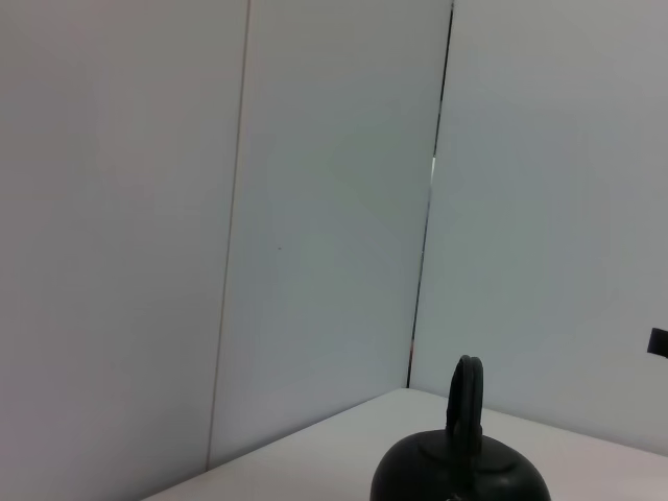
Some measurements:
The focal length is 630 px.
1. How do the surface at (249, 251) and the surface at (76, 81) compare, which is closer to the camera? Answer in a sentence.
Between the surface at (249, 251) and the surface at (76, 81), the one that comes first in depth is the surface at (76, 81).
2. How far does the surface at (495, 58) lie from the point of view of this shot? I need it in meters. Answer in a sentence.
In camera coordinates, the surface at (495, 58) has a depth of 0.913 m.
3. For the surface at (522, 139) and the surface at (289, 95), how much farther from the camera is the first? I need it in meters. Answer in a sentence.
Subtracting the depth of the surface at (289, 95) from that of the surface at (522, 139) gives 0.230 m.
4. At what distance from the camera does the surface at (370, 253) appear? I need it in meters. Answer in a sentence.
Relative to the camera, the surface at (370, 253) sits at a depth of 0.838 m.
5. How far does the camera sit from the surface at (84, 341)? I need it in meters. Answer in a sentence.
Relative to the camera, the surface at (84, 341) sits at a depth of 0.492 m.
